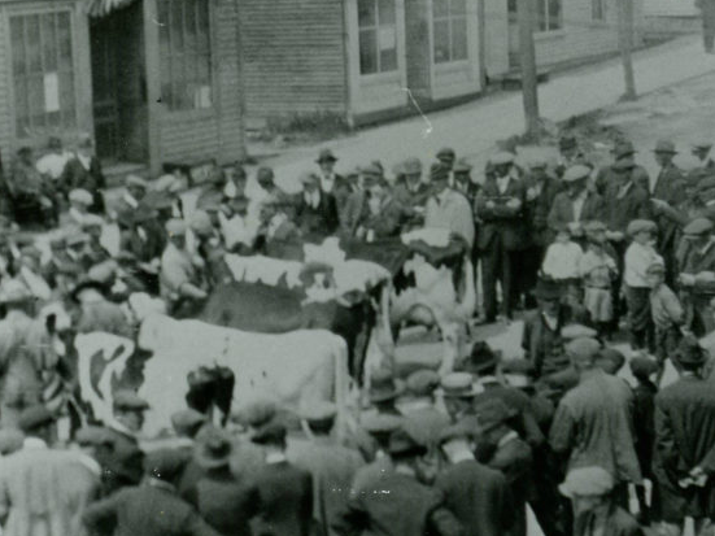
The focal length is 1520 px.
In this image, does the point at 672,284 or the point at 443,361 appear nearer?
the point at 443,361

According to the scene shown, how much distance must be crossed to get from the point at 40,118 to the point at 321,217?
6.60 m

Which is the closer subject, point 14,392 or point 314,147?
point 14,392

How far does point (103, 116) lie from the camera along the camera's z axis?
2363cm

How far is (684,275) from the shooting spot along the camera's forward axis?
14.8m

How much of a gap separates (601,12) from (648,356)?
48.6 ft

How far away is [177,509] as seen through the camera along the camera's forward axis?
9290 millimetres

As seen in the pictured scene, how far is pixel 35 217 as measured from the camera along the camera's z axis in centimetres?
2061

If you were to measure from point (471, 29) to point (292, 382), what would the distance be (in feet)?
45.3

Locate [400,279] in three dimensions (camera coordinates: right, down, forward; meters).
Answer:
(0.45, 0.12, 16.10)

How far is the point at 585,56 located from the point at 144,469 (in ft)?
56.2

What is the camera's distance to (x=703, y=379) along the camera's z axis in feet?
39.1

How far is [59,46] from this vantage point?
74.2 feet

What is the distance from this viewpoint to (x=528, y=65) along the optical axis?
21789 millimetres

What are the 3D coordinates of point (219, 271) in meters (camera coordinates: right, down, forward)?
(-1.40, 0.04, 15.42)

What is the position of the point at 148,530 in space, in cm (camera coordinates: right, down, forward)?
(-129, 162, 935)

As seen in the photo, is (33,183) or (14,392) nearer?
(14,392)

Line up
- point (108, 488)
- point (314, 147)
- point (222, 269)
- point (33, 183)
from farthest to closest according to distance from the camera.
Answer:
point (314, 147) → point (33, 183) → point (222, 269) → point (108, 488)

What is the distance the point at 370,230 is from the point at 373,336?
6.81 feet

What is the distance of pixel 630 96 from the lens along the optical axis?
23.7m

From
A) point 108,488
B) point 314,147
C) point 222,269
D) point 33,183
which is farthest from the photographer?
point 314,147

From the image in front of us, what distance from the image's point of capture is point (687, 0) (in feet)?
86.2

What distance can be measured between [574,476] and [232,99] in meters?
16.8
